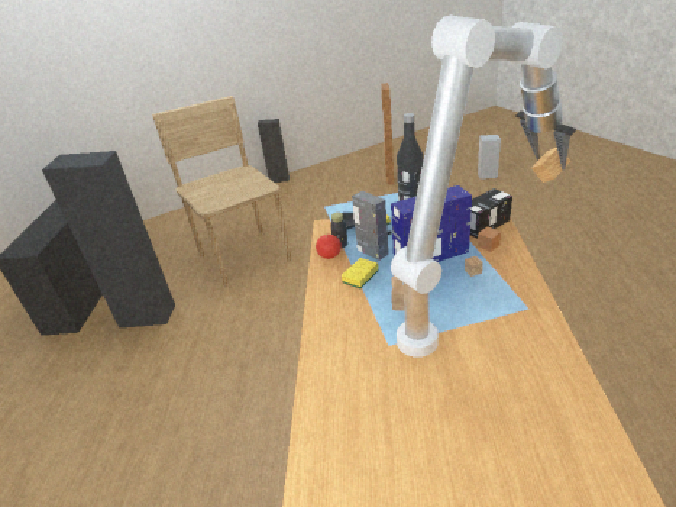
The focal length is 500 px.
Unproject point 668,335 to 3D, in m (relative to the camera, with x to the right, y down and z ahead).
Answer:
(1.470, 0.364, 2.085)

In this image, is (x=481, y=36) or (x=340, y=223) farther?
(x=340, y=223)

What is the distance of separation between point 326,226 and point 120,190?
45.15 inches

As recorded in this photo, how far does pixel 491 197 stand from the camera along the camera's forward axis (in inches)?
54.28

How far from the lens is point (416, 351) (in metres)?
1.002

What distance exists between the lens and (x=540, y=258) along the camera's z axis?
2661mm

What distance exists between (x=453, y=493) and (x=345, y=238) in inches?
30.13

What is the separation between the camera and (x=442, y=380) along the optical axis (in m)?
0.958

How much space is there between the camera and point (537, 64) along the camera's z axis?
833 millimetres

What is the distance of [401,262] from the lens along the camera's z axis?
0.929 meters

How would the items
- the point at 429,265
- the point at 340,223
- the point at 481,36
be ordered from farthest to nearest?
the point at 340,223 > the point at 429,265 > the point at 481,36

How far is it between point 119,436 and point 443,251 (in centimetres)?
151.8

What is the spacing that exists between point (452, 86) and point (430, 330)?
49.2cm

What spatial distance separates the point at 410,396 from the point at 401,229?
1.393 ft

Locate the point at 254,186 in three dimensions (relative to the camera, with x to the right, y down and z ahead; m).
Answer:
(-0.439, -0.354, 2.700)

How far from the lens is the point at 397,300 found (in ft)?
3.705

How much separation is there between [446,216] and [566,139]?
346mm

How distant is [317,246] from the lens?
4.358 ft

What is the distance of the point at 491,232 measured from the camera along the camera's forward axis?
4.265 feet

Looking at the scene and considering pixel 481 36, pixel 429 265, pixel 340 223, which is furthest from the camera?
pixel 340 223

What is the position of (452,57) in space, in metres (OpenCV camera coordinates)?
(0.177, -0.303, 0.766)
